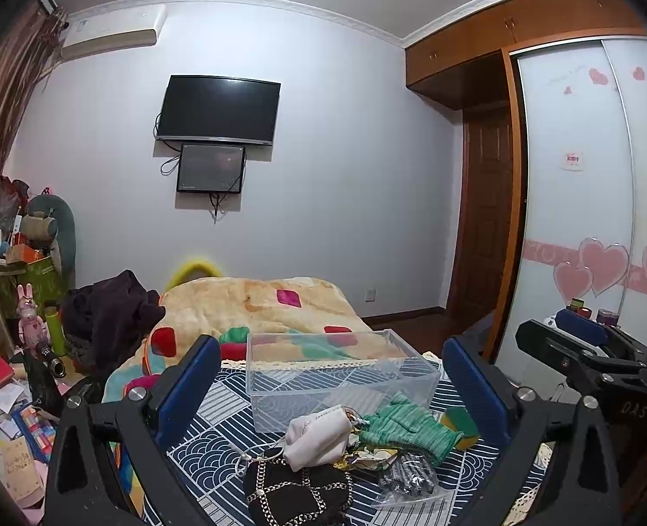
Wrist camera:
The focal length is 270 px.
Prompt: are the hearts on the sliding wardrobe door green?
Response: no, they're pink

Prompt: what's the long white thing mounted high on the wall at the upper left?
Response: it's a wall-mounted air conditioner.

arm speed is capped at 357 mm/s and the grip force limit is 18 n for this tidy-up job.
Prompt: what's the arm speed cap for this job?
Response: the arm speed is capped at 357 mm/s.

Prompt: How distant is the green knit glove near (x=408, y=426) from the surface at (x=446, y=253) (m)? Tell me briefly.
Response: 2.37 meters

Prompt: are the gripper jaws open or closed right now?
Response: they're open

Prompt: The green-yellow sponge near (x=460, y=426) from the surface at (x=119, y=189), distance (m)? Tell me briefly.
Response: 1.82 meters

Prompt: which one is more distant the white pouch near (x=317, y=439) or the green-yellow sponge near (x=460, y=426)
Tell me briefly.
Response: The green-yellow sponge, by depth.

